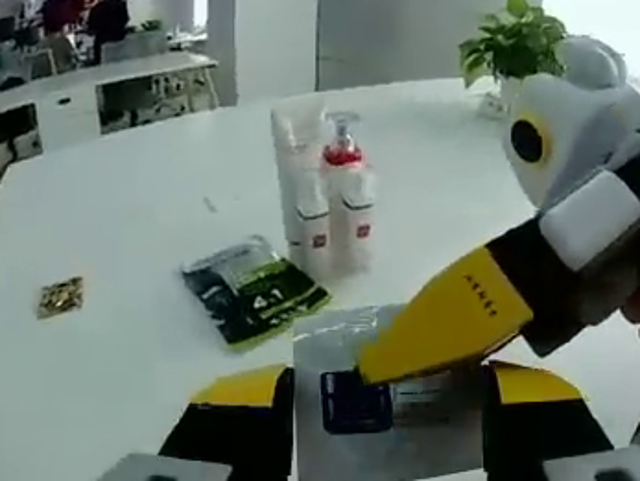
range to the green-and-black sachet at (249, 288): 42 centimetres
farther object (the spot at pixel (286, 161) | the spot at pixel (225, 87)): The spot at pixel (225, 87)
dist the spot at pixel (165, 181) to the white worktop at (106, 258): 24 centimetres
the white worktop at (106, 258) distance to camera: 47 centimetres
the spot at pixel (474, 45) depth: 97 centimetres
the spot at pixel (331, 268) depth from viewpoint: 43 centimetres
